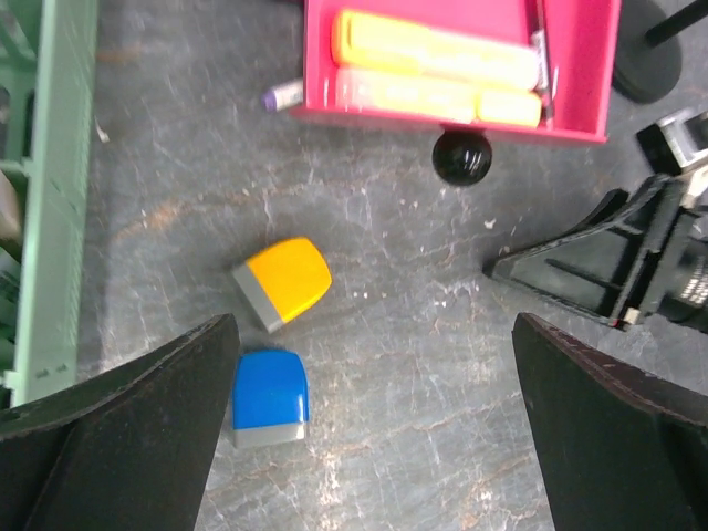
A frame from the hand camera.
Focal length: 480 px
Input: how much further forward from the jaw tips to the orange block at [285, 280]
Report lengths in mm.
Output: around 94mm
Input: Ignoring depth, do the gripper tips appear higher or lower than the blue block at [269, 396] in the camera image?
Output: higher
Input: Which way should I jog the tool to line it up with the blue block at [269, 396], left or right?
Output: left
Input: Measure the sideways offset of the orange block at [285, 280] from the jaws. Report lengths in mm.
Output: left: 54mm
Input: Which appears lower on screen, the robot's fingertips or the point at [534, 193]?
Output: the robot's fingertips
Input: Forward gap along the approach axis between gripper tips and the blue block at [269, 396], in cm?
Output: around 3.5cm
